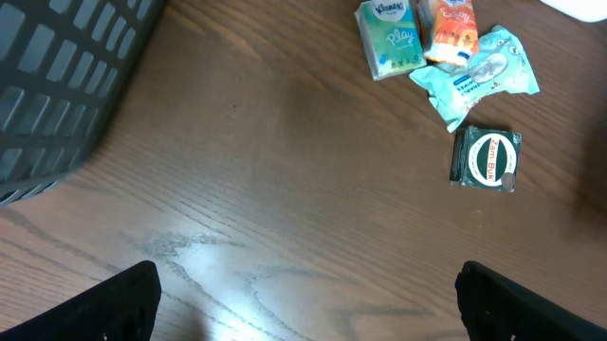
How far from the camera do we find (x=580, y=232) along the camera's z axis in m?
0.365

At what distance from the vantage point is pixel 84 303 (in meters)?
0.066

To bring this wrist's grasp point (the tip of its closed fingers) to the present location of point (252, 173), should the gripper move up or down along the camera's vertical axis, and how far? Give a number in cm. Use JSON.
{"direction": "up", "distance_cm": 3.1}

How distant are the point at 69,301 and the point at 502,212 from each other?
398 mm

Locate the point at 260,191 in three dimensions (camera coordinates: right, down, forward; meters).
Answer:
(-0.047, 0.021, 0.318)

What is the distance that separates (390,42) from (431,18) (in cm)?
4.5

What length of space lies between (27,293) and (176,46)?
27.9cm

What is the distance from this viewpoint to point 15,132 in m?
0.173

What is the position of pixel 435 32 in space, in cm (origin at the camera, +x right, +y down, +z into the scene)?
(12.1, -13.0, 28.6)

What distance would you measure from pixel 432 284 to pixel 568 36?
0.328 metres

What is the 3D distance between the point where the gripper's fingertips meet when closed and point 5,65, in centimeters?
17.4

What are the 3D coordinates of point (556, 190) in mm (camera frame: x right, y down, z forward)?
(295, 23, 360)

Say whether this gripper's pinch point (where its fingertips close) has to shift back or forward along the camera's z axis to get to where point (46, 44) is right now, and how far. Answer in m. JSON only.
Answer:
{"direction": "forward", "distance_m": 0.070}

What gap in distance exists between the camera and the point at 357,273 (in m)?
0.333

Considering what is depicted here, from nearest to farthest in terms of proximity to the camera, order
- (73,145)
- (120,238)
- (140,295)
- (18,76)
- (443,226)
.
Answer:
(140,295), (18,76), (73,145), (120,238), (443,226)

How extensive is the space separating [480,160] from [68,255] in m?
0.426

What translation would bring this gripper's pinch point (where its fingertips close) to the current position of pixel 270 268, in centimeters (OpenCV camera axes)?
(-3.6, 6.8, 22.7)

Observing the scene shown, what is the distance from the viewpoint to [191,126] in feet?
1.009

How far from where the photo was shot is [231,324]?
0.319 metres

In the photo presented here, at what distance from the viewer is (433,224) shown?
1.123ft

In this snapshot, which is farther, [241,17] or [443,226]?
[443,226]

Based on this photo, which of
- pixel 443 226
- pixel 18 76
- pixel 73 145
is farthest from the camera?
pixel 443 226

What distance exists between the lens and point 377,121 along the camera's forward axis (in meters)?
0.330

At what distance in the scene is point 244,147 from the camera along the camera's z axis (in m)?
0.314

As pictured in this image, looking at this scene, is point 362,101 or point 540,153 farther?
point 540,153

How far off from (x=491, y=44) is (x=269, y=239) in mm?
306

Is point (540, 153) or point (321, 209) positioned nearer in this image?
point (321, 209)
